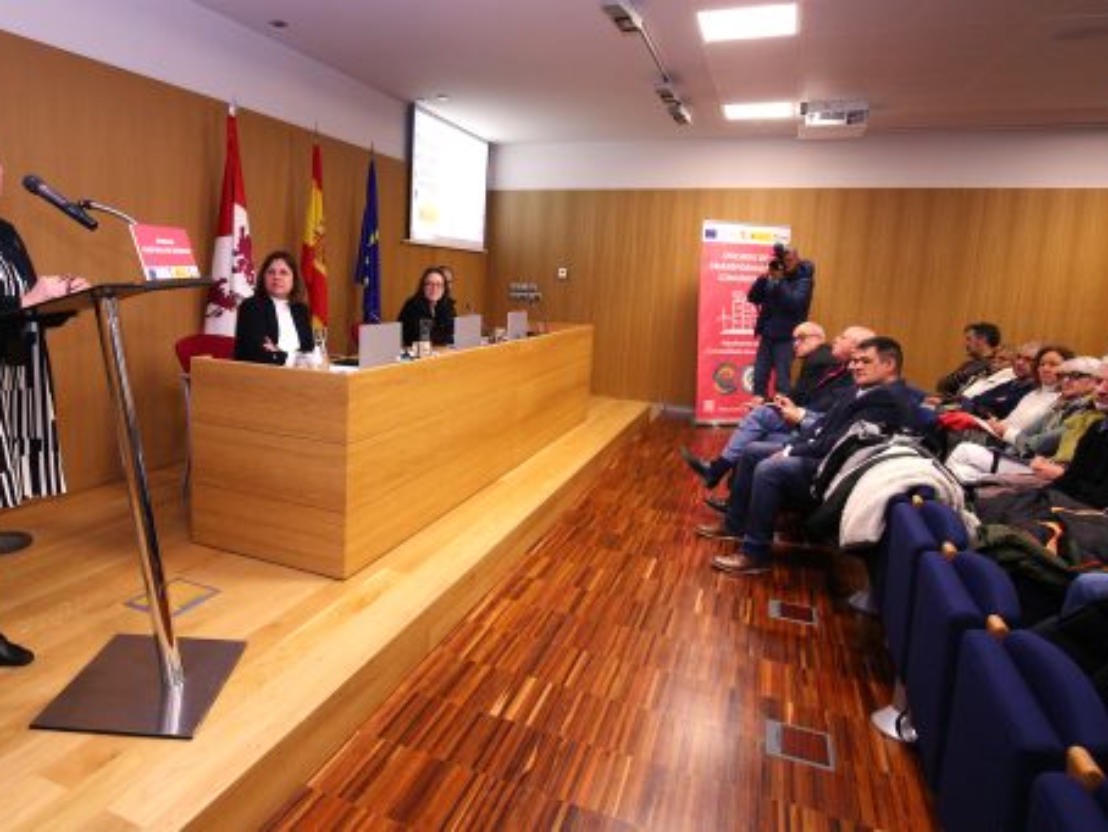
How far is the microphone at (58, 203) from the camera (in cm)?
187.5
